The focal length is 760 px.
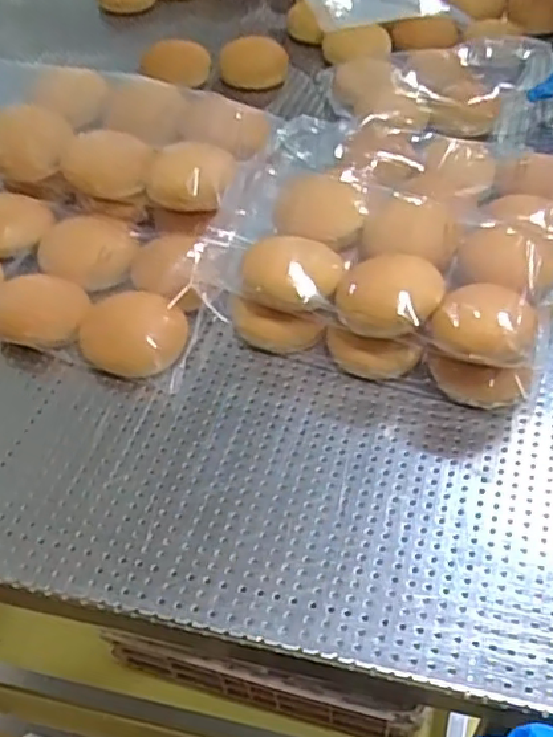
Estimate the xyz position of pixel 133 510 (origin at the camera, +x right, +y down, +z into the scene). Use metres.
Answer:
(-0.120, 0.122, 0.652)

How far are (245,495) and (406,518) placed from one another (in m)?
0.139

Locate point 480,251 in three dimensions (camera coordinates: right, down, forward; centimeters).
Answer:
(20.6, -11.6, 76.8)

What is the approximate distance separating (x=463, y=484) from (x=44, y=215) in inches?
21.23

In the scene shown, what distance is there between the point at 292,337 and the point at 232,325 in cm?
6.8

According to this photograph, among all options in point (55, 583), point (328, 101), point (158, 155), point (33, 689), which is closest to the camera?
point (55, 583)

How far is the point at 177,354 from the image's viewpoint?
0.761 metres

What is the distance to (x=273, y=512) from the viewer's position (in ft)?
2.113

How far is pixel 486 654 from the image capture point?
53.8cm

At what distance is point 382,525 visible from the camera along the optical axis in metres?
0.628

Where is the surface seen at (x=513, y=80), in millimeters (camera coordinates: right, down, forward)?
(344, -411, 1125)

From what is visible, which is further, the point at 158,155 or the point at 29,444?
the point at 158,155

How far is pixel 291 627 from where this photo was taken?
562mm

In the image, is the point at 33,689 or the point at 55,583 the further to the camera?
the point at 33,689

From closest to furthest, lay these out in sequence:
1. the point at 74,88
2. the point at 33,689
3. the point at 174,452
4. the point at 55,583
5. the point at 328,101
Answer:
the point at 55,583 → the point at 174,452 → the point at 74,88 → the point at 328,101 → the point at 33,689

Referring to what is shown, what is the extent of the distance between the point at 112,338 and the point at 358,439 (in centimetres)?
26.2

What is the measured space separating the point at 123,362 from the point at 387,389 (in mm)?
256

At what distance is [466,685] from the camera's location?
1.726 feet

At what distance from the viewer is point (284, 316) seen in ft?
2.471

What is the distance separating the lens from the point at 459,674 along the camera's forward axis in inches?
20.90

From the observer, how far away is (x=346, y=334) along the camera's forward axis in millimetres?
727

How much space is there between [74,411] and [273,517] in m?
0.221

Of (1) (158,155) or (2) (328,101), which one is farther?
(2) (328,101)
